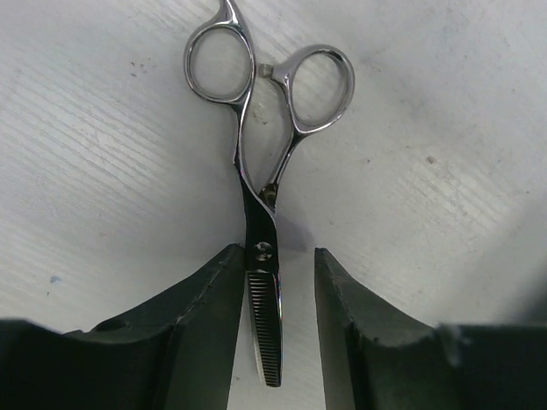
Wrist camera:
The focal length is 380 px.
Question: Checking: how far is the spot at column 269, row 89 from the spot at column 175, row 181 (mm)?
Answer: 47

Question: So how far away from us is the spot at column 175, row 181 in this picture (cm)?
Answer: 14

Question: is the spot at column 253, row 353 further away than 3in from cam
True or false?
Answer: true

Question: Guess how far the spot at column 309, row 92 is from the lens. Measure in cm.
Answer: 13

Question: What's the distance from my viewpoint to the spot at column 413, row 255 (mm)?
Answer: 165

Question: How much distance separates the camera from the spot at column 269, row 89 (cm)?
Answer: 13

